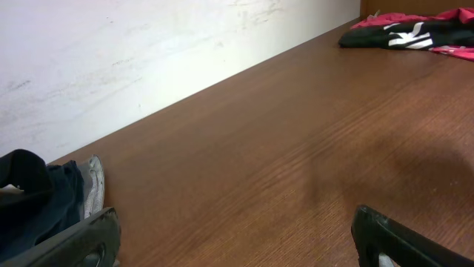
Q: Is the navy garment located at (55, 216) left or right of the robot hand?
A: left
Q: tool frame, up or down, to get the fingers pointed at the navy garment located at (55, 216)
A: down
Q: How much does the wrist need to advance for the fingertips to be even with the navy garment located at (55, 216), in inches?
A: 5.6 inches
